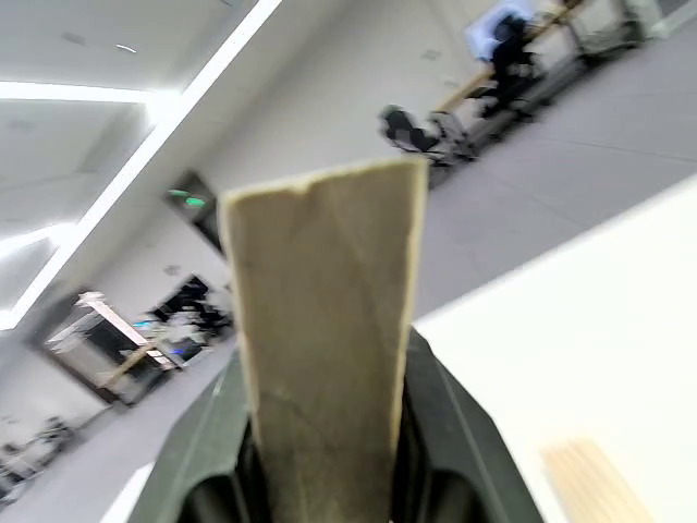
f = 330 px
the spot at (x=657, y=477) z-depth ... 19.5 cm
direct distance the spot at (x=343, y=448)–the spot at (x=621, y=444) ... 25.9 cm
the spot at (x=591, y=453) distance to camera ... 22.8 cm
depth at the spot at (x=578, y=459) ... 23.1 cm
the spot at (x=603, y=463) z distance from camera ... 21.9 cm
